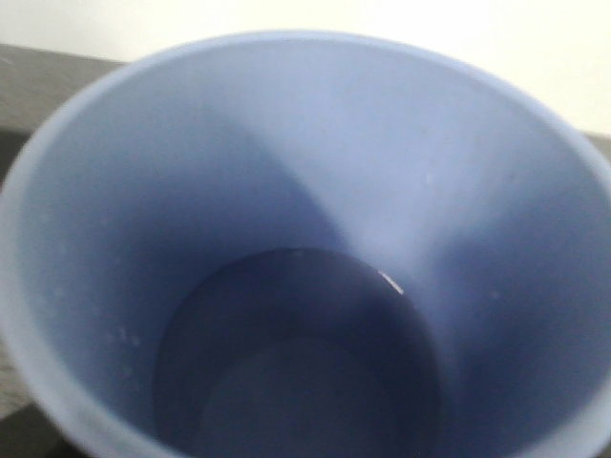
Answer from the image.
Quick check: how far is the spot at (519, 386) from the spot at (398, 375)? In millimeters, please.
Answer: Roughly 24 millimeters.
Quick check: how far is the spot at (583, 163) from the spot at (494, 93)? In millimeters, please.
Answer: Roughly 21 millimeters.
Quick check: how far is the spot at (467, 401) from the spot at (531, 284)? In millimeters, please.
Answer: Roughly 21 millimeters.
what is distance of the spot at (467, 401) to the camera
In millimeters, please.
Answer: It's about 75 millimeters away.
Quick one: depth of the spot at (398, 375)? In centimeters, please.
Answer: It's about 8.5 centimeters away.
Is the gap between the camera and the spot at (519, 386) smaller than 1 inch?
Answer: no
